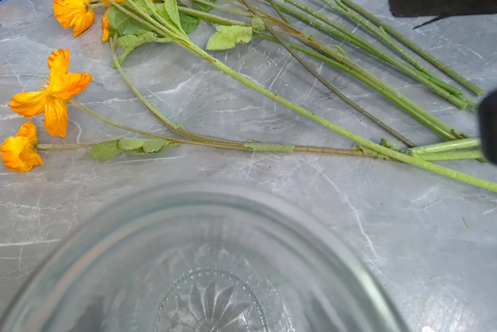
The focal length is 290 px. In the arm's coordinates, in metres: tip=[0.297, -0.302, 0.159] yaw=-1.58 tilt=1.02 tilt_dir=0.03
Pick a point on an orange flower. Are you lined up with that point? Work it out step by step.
Orange flower: pixel (17, 149)
Spot straight below the gripper: (215, 318)
Error right in the image ≈ -0.177 m
Error up in the image ≈ 0.127 m
Image right, in the arm's axes = (cos(yaw), sin(yaw)) = (cos(-1.58), sin(-1.58)) = (-0.009, -1.000)
Image up, in the arm's axes = (-sin(yaw), cos(yaw)) = (1.000, -0.009)
Move = error right × image right + error up × image up = -0.177 × (-0.009, -1.000) + 0.127 × (1.000, -0.009) = (0.129, 0.176) m
New position = tip + move = (0.297, -0.302) + (0.129, 0.176) = (0.426, -0.126) m
Distance to move = √(0.129² + 0.176²) = 0.218 m
Lined up (within 0.02 m)? 0.218 ≥ 0.02, so no
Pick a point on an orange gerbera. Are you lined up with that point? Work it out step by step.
Orange gerbera: pixel (72, 11)
Spot straight below the gripper: (215, 318)
Error right in the image ≈ -0.158 m
Error up in the image ≈ 0.290 m
Image right, in the arm's axes = (cos(yaw), sin(yaw)) = (cos(-1.58), sin(-1.58)) = (-0.009, -1.000)
Image up, in the arm's axes = (-sin(yaw), cos(yaw)) = (1.000, -0.009)
Move = error right × image right + error up × image up = -0.158 × (-0.009, -1.000) + 0.290 × (1.000, -0.009) = (0.291, 0.155) m
New position = tip + move = (0.297, -0.302) + (0.291, 0.155) = (0.588, -0.147) m
Distance to move = √(0.291² + 0.155²) = 0.330 m
Lined up (within 0.02 m)? 0.330 ≥ 0.02, so no
